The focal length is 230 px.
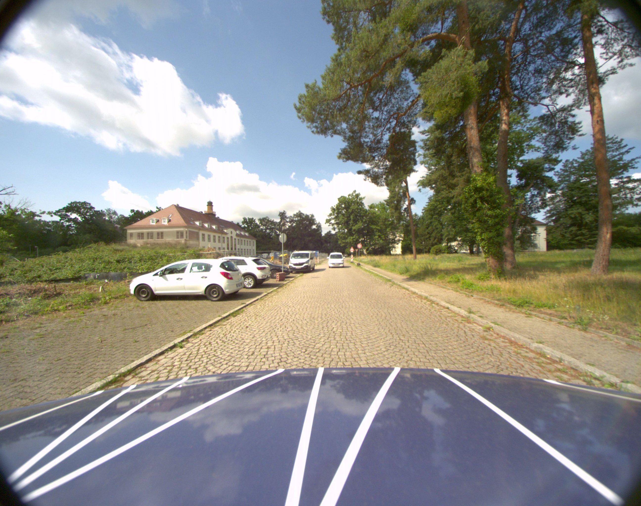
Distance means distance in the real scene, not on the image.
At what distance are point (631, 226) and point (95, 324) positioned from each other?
90.8 meters

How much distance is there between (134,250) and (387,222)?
5717 centimetres

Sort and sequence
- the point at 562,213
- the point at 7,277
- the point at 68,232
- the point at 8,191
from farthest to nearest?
the point at 68,232
the point at 562,213
the point at 8,191
the point at 7,277

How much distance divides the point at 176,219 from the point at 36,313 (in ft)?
205

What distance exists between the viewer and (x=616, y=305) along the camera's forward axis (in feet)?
17.2

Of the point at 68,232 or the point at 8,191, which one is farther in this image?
the point at 68,232

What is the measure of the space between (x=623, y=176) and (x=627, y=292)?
82789mm

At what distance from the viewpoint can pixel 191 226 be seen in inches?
2295

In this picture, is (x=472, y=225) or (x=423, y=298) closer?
(x=423, y=298)

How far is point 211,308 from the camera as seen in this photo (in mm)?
7392

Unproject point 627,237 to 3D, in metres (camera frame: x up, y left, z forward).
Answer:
(4.82, -82.92, 61.07)

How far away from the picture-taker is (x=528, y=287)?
25.6 feet

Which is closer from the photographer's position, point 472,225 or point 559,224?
point 472,225

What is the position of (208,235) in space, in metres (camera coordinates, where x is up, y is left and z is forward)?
(6.09, 33.72, 67.28)

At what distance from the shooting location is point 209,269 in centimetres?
787

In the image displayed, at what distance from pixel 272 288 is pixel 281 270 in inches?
140

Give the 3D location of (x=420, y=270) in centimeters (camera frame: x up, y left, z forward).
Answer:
(-102, -668, 1520)

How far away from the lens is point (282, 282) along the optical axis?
1403 cm

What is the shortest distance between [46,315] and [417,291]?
12.0 m

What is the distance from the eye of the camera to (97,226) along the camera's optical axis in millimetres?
70102

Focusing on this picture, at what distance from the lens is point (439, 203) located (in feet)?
157

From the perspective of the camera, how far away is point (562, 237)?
66133mm

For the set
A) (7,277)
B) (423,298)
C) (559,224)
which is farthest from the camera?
(559,224)
